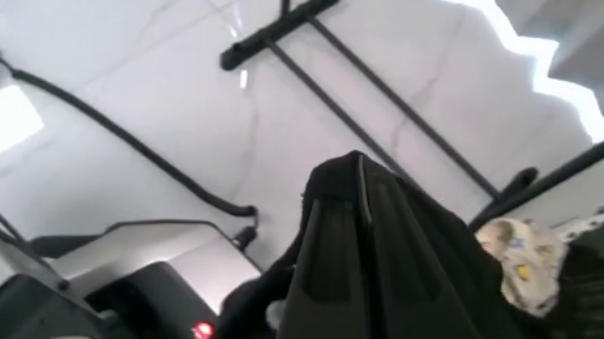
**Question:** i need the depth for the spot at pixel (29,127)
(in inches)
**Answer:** roughly 39 in

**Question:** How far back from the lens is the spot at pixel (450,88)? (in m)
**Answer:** roughly 1.14 m

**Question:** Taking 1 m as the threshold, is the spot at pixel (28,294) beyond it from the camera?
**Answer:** nope

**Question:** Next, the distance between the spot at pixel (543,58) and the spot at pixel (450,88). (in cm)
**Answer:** roughly 31 cm

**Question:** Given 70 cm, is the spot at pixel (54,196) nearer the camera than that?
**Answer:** nope

